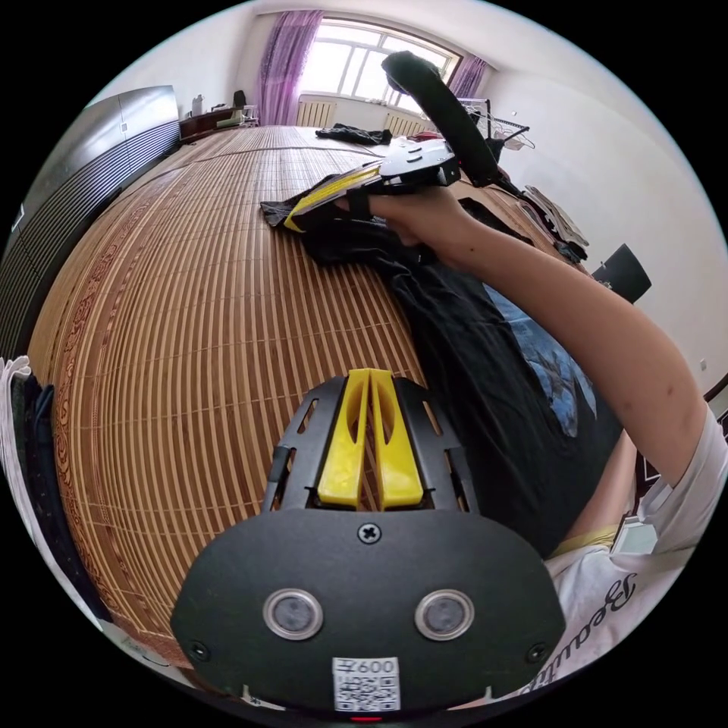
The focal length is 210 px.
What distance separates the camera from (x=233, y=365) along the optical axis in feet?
0.584

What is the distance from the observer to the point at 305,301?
22.8 cm

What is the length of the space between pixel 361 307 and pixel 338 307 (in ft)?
0.091

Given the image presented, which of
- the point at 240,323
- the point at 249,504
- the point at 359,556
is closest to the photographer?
the point at 359,556

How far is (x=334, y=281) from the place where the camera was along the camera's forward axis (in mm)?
251

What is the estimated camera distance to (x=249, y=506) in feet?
0.456

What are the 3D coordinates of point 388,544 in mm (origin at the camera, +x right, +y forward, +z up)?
(5, 43, -43)

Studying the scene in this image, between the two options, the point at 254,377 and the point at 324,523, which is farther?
the point at 254,377

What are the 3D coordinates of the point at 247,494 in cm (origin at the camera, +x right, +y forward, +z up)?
(-10.1, 14.3, -10.1)

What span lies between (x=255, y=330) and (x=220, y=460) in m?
0.129

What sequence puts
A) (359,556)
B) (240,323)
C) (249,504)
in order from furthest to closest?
(240,323), (249,504), (359,556)

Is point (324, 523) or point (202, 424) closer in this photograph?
point (324, 523)

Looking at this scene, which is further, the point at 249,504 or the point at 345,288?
the point at 345,288

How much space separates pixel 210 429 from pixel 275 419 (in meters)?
0.061

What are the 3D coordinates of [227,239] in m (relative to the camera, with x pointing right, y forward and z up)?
(-0.204, 0.231, 0.189)

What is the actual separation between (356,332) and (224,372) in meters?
0.142

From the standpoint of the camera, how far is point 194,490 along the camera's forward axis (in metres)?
0.129

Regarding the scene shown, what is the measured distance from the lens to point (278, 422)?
17.4 cm

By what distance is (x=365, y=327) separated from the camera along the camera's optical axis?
0.239 metres

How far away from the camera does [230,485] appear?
141 millimetres

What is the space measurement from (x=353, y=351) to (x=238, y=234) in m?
0.249

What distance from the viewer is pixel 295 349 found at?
205mm
